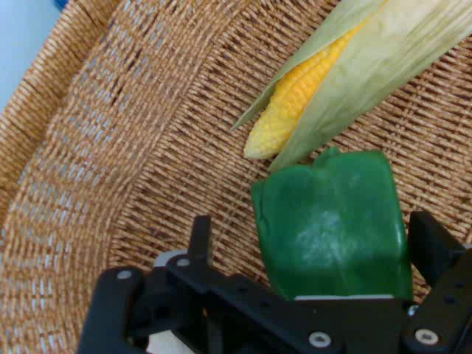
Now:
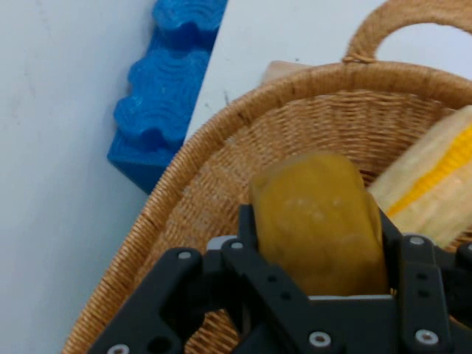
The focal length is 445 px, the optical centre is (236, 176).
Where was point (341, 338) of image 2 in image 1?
on the gripper
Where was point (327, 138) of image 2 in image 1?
out of view
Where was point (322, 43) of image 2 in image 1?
out of view
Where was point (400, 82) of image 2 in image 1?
out of view
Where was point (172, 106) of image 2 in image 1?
out of view
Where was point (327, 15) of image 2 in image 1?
out of view
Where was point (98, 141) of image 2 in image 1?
out of view
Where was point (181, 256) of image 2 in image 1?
on the gripper
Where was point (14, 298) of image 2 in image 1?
out of view
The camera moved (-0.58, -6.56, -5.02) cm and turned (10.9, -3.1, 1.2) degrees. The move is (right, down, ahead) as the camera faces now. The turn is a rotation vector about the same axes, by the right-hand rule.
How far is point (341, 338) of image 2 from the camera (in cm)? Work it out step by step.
Same point in image 1: it moves with the camera, so can't triangulate
Depth by eye: about 9.3 cm
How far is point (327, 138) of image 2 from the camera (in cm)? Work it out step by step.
Same point in image 1: out of view, so can't triangulate
Depth by eye: about 33.5 cm
